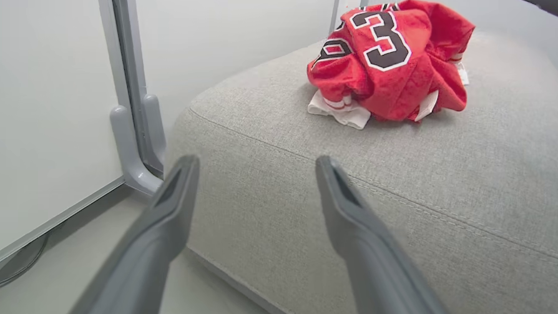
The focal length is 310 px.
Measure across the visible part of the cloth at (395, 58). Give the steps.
Actual span ~ 14.8 cm
Edges: (321, 50), (456, 66)
Apparent span = sqrt((456 - 321)**2 + (66 - 50)**2) = 136 px
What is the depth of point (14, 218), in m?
0.500
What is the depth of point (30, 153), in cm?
49.3
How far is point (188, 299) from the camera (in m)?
0.527
